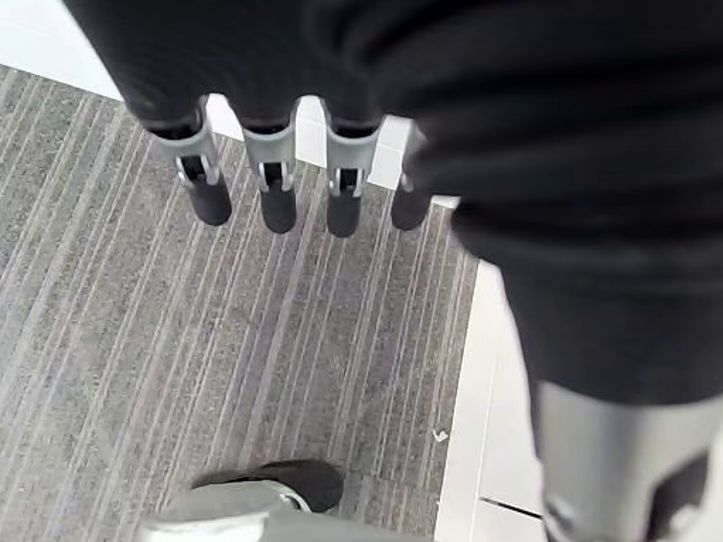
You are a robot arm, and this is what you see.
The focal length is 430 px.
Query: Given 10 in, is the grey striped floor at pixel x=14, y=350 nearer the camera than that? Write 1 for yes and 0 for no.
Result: 0
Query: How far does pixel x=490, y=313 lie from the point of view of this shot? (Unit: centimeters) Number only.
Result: 62.5
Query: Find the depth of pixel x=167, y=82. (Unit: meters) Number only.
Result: 0.085
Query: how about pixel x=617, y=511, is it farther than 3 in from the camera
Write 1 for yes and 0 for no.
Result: 1
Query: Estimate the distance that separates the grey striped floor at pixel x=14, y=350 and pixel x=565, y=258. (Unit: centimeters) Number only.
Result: 67.4
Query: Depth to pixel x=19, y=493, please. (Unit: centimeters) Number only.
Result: 50.1
